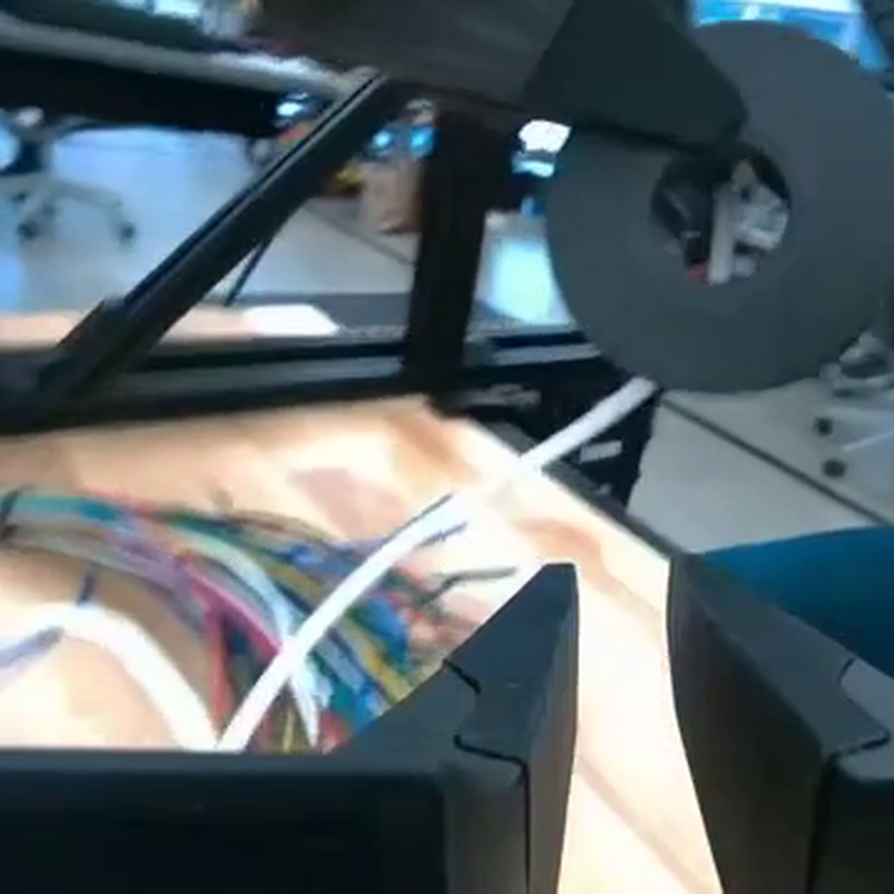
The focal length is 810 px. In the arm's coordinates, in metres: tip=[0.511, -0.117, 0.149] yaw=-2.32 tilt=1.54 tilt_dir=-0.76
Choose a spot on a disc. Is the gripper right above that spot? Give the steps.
Disc: pixel (748, 334)
Spot straight below the gripper: below the picture
Offset right in the picture ≈ 0.026 m
Offset up in the picture ≈ 0.061 m
Picture right, in the arm's axes = (cos(yaw), sin(yaw)) = (cos(-2.32), sin(-2.32)) = (-0.681, -0.732)
Picture up, in the arm's axes = (-sin(yaw), cos(yaw)) = (0.732, -0.681)
Move = offset right × picture right + offset up × picture up = 0.026 × (-0.681, -0.732) + 0.061 × (0.732, -0.681) = (0.027, -0.061) m
New position = tip + move = (0.511, -0.117) + (0.027, -0.061) = (0.538, -0.178) m
Length of the move = √(0.027² + (-0.061)²) = 0.067 m
Lined up (within 0.02 m)? 0.067 ≥ 0.02, so no
